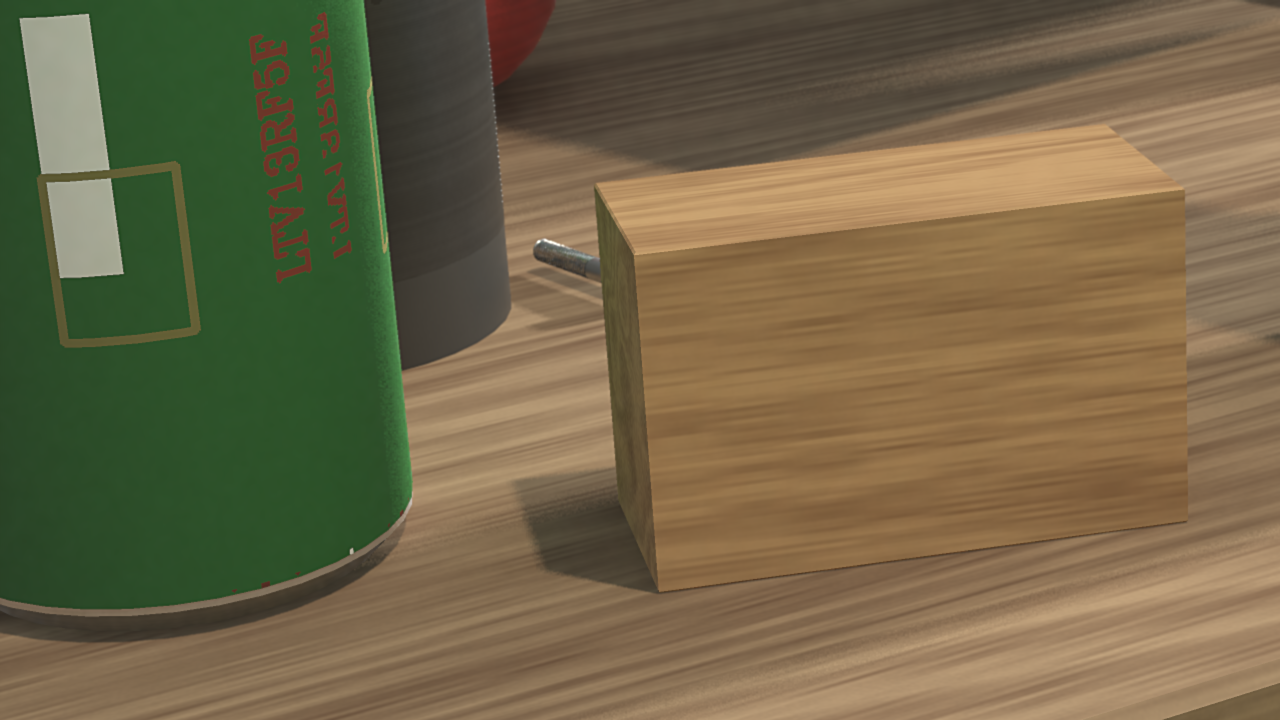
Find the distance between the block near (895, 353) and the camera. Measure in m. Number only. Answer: 0.39
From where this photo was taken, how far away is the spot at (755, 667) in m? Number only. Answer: 0.38
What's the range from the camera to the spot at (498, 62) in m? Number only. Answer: 0.62
